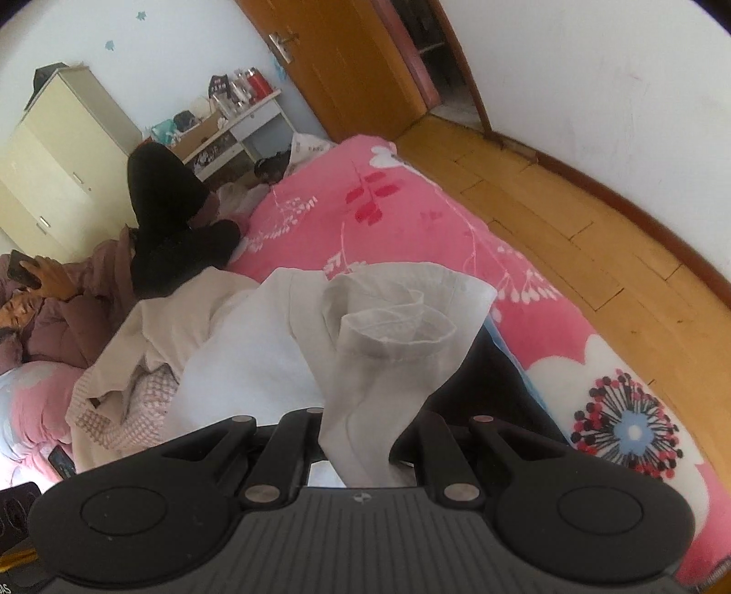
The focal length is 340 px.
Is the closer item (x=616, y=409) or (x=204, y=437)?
(x=204, y=437)

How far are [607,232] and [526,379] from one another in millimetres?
1057

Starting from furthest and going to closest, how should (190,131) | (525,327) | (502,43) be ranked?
1. (190,131)
2. (502,43)
3. (525,327)

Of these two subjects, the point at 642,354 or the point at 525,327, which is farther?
the point at 642,354

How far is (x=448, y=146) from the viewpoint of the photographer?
1.73 metres

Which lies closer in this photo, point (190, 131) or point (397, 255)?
point (397, 255)

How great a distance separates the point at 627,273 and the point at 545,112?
2.136 feet

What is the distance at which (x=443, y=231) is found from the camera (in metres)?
0.53

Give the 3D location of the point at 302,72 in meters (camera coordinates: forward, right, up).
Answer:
(1.374, -0.314, 1.216)

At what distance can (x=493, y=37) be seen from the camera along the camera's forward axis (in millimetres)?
869

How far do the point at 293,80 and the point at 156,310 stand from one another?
4.836 ft

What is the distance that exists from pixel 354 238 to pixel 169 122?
5.328 ft

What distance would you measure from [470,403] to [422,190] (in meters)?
0.47

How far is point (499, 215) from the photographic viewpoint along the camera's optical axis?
1264 millimetres

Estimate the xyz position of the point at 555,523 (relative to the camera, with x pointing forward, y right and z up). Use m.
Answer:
(0.045, 0.034, -0.037)

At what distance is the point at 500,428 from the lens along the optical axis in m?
0.08

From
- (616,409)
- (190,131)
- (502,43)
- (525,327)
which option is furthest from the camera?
(190,131)

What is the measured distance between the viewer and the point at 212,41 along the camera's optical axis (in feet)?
4.16

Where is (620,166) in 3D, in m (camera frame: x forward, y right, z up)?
(0.789, 0.820, 0.480)

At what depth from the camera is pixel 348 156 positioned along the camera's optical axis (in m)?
0.88

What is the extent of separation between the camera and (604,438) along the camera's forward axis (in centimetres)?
23.9

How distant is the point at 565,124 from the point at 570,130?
0.03m

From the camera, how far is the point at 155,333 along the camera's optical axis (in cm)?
45.2
